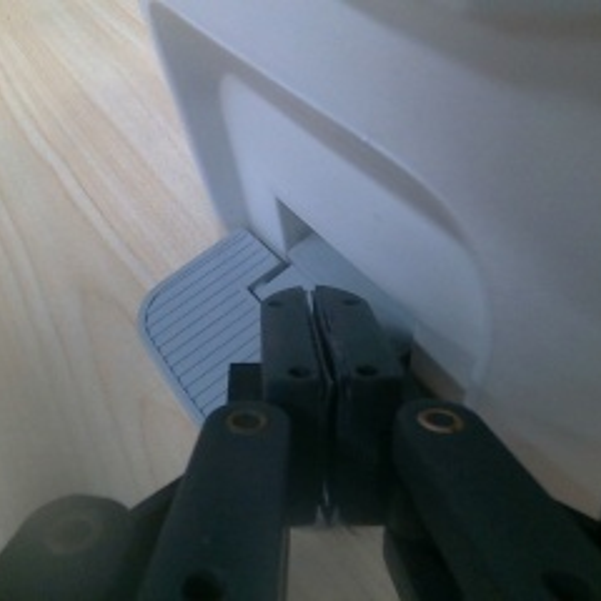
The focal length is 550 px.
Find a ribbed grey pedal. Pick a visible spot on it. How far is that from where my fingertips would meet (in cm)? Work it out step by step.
Where the fingertips would meet: pixel (305, 331), depth ≈ 11.2 cm
Ribbed grey pedal: pixel (199, 319), depth ≈ 12.1 cm
Forward = object depth − fingertip depth = 12.1 − 11.2 = 0.9 cm
Right of the fingertips ≈ -2.3 cm
Down from the fingertips ≈ -0.2 cm
Distance = √(forward² + right² + down²) = √(0.9² + (-2.3)² + (-0.2)²) = 2.5 cm
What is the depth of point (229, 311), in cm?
12.1
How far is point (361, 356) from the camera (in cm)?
8.3
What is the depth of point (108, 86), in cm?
20.8
